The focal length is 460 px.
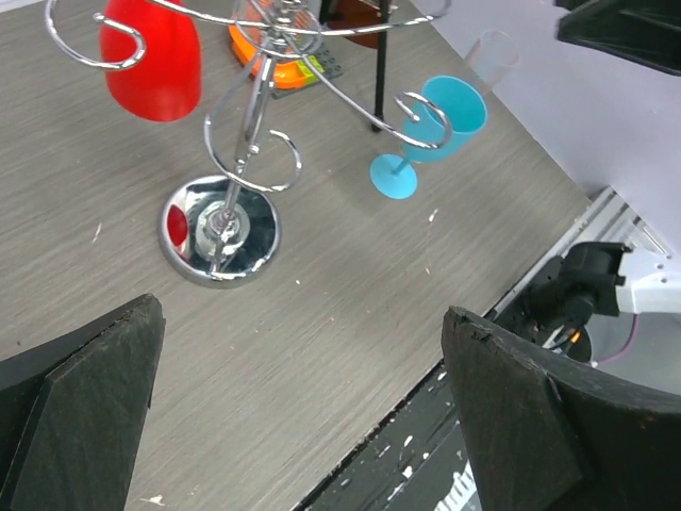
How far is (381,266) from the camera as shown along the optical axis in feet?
2.038

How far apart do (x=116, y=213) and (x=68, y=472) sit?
496 millimetres

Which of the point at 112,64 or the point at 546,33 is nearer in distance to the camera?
the point at 112,64

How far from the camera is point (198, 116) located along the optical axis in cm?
61.0

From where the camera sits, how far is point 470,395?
0.126 metres

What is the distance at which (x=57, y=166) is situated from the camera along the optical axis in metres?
0.523

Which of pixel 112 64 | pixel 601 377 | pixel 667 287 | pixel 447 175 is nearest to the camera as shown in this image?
pixel 601 377

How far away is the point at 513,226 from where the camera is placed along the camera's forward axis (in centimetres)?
72.7

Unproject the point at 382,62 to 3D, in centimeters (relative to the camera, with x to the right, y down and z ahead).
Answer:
(5.8, -26.8, 64.1)

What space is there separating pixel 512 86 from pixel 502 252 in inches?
12.72

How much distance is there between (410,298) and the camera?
2.031ft

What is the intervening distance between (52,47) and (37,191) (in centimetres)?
21.3

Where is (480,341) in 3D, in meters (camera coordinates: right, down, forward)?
(0.036, 0.022, 0.120)

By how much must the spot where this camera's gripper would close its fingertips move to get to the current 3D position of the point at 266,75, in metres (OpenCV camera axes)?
(-0.036, -0.135, 0.145)

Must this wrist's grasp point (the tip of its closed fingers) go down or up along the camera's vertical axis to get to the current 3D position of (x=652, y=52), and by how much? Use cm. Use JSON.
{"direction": "up", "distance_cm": 14.8}

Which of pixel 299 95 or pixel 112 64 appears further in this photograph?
pixel 299 95

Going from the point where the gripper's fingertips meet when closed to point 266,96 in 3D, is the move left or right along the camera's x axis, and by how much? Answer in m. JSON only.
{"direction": "left", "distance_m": 0.038}

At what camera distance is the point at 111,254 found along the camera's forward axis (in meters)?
0.508

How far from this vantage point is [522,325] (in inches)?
25.64

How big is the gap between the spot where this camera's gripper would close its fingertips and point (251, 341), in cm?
39.7

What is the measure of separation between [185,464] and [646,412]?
48.2 cm

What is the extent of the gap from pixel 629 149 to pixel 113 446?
0.878 m

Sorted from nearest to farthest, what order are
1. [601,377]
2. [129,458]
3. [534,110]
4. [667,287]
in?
[601,377], [129,458], [667,287], [534,110]

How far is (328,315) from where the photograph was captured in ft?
1.870

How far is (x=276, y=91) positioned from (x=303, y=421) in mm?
451

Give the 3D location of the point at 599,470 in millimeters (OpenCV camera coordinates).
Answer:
(40, 33, 72)

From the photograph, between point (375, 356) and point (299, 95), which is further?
point (299, 95)
